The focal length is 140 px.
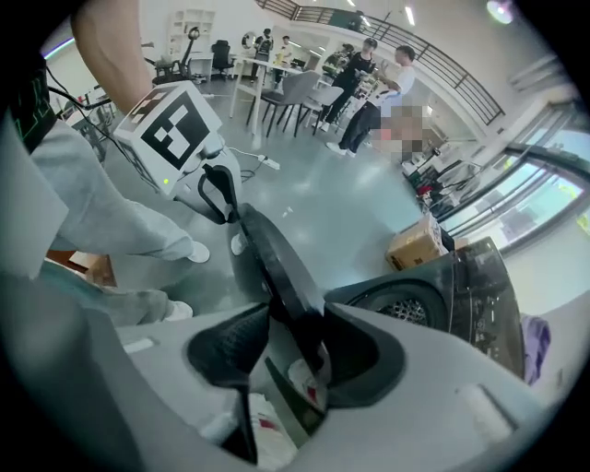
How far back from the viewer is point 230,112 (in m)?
1.397

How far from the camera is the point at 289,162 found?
1327 millimetres

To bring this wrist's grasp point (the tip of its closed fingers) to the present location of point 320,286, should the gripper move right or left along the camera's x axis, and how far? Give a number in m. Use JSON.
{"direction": "right", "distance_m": 0.164}

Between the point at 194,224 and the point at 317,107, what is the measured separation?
1.911 metres

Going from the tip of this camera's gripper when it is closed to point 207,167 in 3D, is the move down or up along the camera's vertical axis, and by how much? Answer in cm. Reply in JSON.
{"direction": "up", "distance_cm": 14.4}

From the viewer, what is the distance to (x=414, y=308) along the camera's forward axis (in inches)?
13.11

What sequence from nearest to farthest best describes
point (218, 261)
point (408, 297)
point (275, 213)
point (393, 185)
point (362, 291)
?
point (408, 297)
point (362, 291)
point (218, 261)
point (275, 213)
point (393, 185)

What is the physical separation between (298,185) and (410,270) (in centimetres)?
106.4

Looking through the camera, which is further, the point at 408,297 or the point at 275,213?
the point at 275,213

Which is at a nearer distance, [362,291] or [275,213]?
[362,291]

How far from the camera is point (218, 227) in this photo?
0.797m

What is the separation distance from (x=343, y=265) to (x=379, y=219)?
85.1 cm

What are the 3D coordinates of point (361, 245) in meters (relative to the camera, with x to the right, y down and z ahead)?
(0.584, 0.089, 1.176)

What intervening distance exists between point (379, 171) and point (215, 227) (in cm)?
266.3

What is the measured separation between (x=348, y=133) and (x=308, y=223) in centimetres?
156.0

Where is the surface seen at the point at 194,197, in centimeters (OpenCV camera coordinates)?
(-13.6, -5.1, 15.8)

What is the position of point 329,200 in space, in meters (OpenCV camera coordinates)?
(0.314, -0.335, 1.280)

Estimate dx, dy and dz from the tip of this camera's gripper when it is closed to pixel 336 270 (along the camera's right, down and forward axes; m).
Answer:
(0.293, 0.200, 0.866)

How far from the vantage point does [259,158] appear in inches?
47.50

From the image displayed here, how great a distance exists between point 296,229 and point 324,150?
54.27 inches

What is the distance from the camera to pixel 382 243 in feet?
4.249

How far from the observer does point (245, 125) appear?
140.6 cm

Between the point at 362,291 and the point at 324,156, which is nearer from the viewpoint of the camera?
the point at 362,291

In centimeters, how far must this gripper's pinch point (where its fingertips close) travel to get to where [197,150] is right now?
16.6

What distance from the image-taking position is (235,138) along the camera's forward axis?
123.3 cm

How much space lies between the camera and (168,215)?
70.3cm

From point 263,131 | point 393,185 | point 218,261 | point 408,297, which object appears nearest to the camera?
point 408,297
